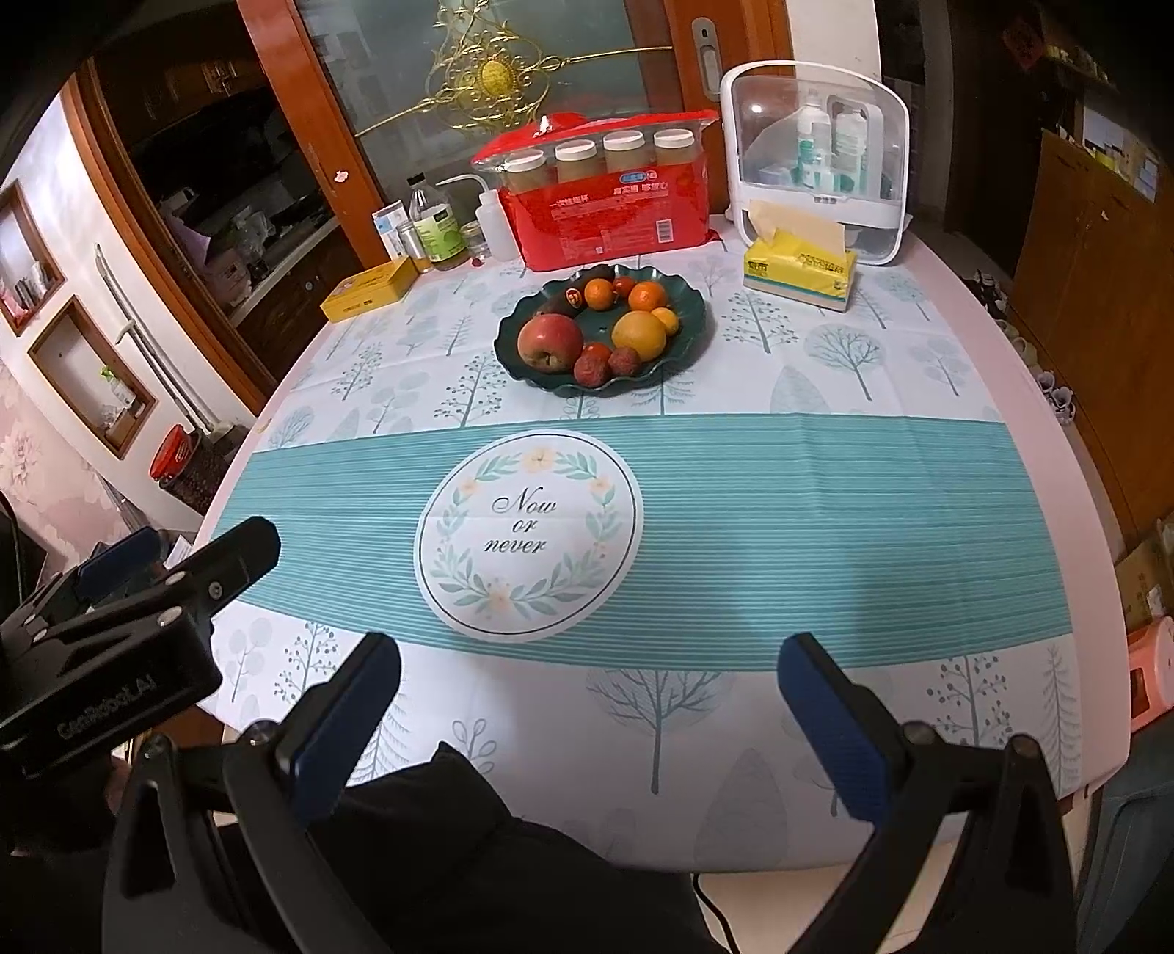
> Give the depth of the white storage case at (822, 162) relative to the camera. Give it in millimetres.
397mm
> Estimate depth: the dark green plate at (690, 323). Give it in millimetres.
445mm
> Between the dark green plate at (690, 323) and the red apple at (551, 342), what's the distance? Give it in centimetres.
15.3cm
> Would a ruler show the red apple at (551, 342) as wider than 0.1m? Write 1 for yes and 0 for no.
0
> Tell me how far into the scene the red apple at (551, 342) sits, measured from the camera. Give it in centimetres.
41.6cm
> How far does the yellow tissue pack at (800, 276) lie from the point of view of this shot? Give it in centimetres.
43.5cm
